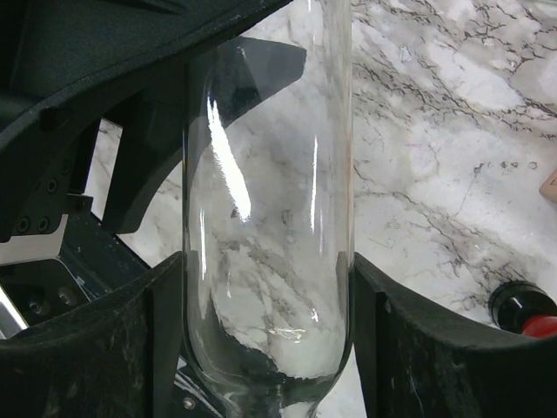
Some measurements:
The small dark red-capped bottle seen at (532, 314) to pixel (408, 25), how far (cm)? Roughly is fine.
22 centimeters
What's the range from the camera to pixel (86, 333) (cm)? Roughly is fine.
7 centimeters
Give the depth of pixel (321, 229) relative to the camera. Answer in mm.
122 millimeters
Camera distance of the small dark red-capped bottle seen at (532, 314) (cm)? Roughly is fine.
25 centimeters
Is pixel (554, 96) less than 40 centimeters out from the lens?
yes
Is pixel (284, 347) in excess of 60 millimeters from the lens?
yes
